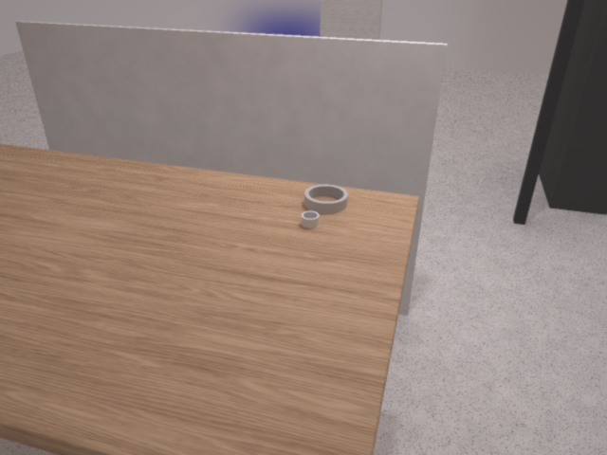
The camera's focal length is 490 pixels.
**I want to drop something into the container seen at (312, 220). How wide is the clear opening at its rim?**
2.9 cm

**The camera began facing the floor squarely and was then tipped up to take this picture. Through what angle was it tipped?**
60 degrees

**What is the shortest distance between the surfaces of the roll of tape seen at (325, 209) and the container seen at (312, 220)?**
3.1 cm

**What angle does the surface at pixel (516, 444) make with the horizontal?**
0 degrees

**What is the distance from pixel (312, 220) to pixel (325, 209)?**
6.7 cm

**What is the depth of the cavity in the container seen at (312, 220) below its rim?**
1.4 cm

